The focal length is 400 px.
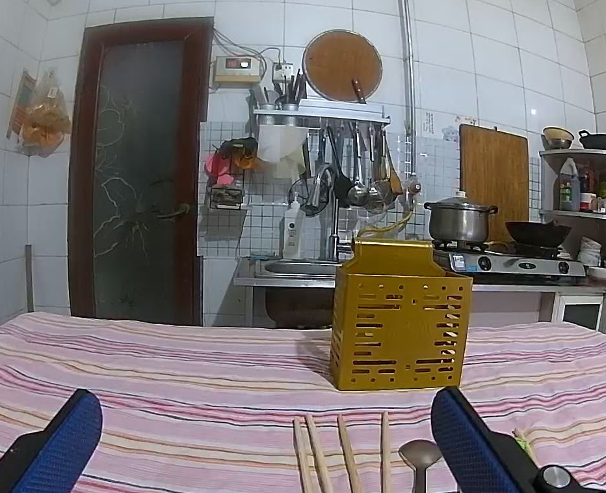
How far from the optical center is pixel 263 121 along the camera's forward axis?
1630mm

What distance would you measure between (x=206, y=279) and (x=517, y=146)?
169.3 centimetres

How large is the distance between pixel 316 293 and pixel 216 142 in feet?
2.767

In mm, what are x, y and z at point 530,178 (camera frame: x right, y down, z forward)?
(1225, -384, 1888)

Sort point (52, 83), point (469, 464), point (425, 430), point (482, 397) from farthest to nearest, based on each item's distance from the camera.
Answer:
point (52, 83) → point (482, 397) → point (425, 430) → point (469, 464)

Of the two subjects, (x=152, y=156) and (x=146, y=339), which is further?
(x=152, y=156)

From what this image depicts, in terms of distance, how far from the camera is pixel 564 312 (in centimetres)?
132.4

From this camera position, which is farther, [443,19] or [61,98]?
[443,19]

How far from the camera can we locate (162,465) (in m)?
0.250

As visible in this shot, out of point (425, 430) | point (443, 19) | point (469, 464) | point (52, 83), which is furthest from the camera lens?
point (443, 19)

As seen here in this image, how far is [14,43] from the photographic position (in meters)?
1.297

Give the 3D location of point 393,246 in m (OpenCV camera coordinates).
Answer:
(0.112, -0.001, 0.493)

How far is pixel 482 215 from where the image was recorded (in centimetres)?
142.3

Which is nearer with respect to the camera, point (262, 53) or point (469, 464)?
point (469, 464)

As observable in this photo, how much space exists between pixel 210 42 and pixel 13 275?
1.404 m

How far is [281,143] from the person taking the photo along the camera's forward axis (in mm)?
1572

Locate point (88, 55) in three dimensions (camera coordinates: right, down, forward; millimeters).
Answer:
(-1008, -954, 1591)

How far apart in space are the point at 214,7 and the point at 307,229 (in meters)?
1.153

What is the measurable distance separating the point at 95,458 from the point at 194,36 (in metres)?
1.841

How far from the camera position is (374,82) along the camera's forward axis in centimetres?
174.1

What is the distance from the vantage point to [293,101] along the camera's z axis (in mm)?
1665

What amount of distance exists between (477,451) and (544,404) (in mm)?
386

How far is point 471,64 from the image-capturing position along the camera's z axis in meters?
1.812
